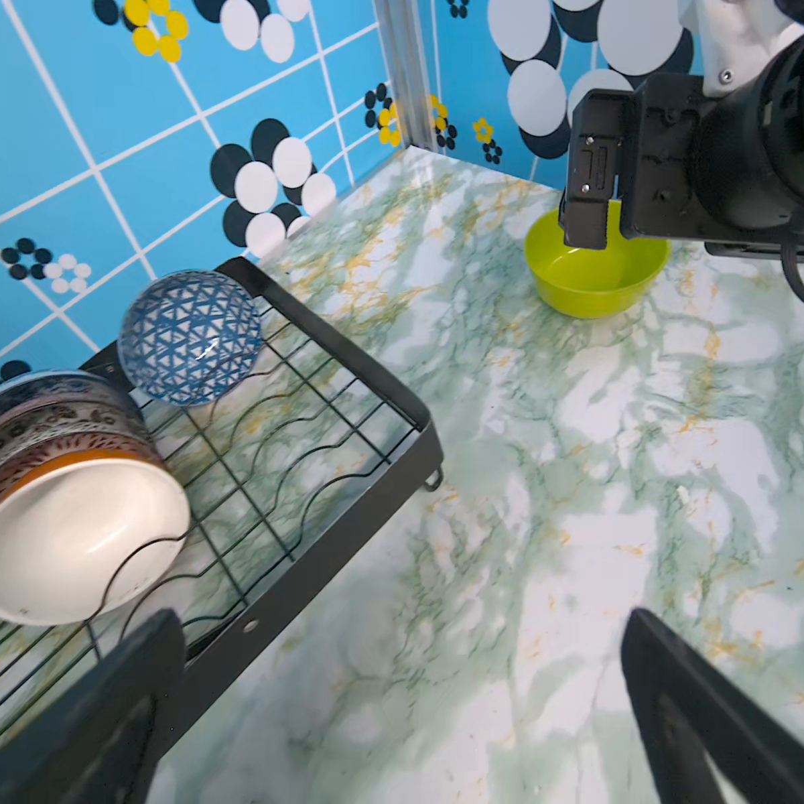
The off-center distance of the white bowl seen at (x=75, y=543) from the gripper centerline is 22.8 cm left.
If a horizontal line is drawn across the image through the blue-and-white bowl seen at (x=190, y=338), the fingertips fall below it.
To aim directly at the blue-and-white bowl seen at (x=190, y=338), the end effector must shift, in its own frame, down.
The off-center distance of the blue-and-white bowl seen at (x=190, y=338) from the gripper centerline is 17.9 cm left.
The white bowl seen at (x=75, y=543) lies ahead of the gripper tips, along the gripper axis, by 17.6 cm.
